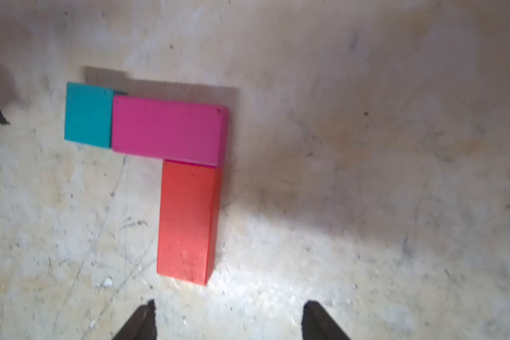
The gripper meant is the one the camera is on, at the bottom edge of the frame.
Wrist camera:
Input: How far do the arm's fingertips sit from the pink block at (175,131)?
[A] 43 mm
[B] 87 mm
[C] 21 mm
[D] 177 mm
Output: [B]
Input: Should the end effector go left or right so it's aligned with the smaller teal block at (88,105)?
[A] right
[B] left
Output: [B]
Input: What is the forward (approach-axis) distance from the jaw tips to the smaller teal block at (88,105)?
[A] 17 mm
[B] 28 mm
[C] 81 mm
[D] 48 mm
Output: [C]
